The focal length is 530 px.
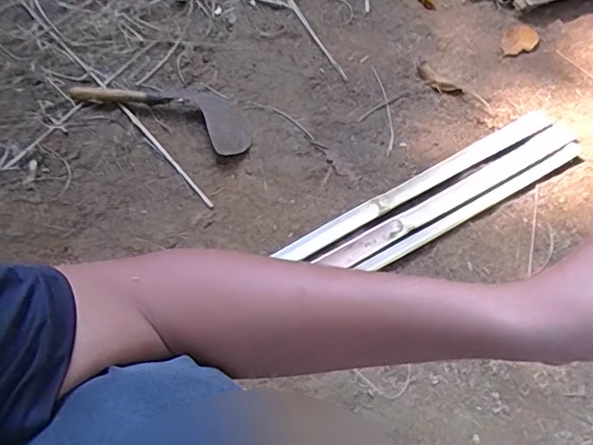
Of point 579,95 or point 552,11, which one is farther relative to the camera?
point 552,11

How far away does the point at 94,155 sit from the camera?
40.01 inches

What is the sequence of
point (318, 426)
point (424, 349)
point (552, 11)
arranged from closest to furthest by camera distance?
point (424, 349) → point (318, 426) → point (552, 11)

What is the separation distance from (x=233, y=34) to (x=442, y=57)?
0.462 meters

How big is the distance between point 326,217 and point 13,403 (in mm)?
708

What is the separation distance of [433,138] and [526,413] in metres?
0.522

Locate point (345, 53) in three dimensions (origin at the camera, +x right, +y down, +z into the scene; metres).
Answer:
(0.108, -0.373, 1.181)

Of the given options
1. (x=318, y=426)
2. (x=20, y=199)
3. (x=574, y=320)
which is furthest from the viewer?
(x=20, y=199)

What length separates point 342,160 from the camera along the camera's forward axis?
1004 mm

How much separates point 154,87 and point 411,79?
21.32 inches

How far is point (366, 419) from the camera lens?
738mm

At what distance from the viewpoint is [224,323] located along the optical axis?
330mm

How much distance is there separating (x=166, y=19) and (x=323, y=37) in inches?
14.47

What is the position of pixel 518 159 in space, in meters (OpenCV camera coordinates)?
(0.412, -0.118, 0.995)

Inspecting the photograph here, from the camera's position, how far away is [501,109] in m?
1.074

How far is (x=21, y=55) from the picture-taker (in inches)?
47.06

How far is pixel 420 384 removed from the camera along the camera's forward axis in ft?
2.513

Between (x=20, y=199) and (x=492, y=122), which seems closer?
(x=20, y=199)

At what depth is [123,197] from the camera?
96.6 centimetres

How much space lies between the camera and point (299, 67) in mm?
1144

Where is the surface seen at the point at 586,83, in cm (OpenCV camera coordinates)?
(60.7, -29.1, 111.7)

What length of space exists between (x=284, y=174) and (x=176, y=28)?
48.0cm

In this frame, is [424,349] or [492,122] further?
[492,122]
